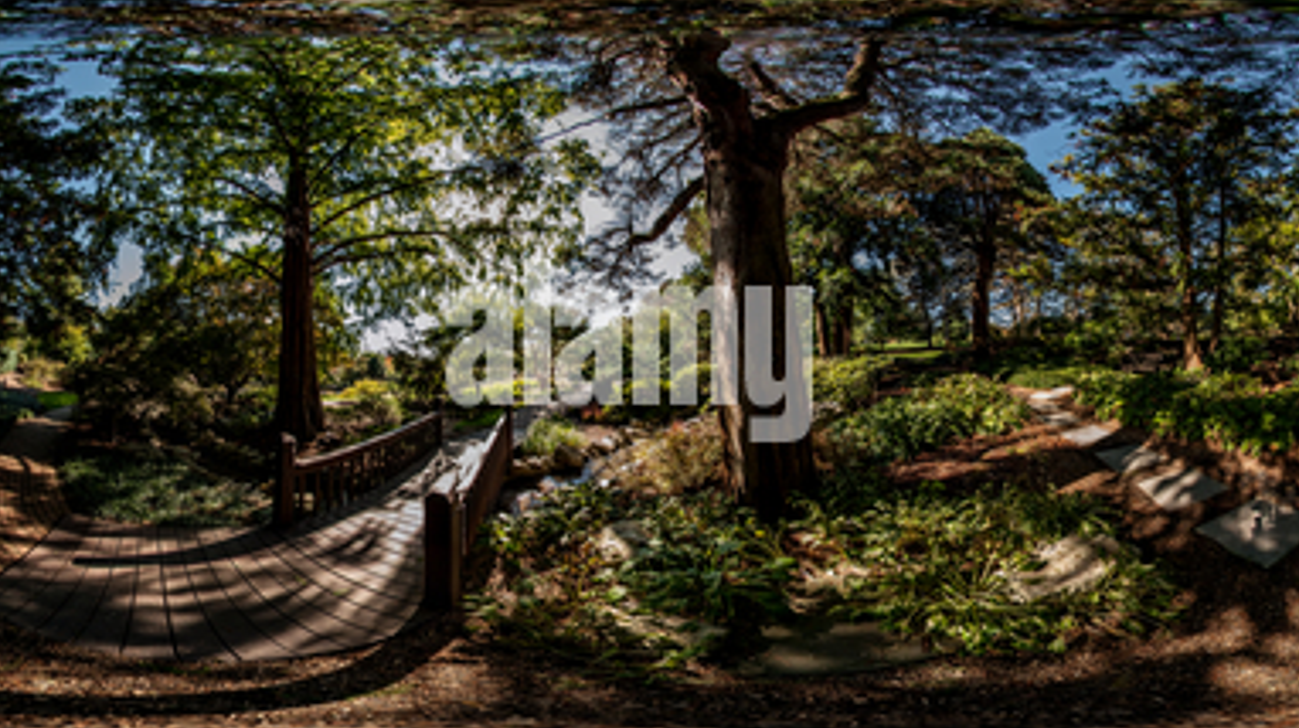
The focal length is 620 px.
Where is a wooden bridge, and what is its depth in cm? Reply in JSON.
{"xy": [232, 576], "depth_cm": 313.6}
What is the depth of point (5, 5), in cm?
332.5
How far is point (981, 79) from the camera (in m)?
3.865
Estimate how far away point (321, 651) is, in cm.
294.2
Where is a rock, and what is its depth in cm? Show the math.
Position in the image: (1066, 566)
Endpoints: (1011, 593), (1120, 546)
Apparent size = sqrt((1120 - 1011)^2 + (593 - 546)^2) = 119 px
Physical size: about 67.5 cm
Distance = focal length * physical size / apparent size = 620 * 67.5 / 119 = 351.7 cm
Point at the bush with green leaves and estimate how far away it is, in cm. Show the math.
Position in the image: (977, 566)
Endpoints: (804, 522), (1174, 597)
Apparent size = sqrt((1174 - 804)^2 + (597 - 522)^2) = 378 px
Physical size: about 224.0 cm
Distance = focal length * physical size / apparent size = 620 * 224.0 / 378 = 367.4 cm
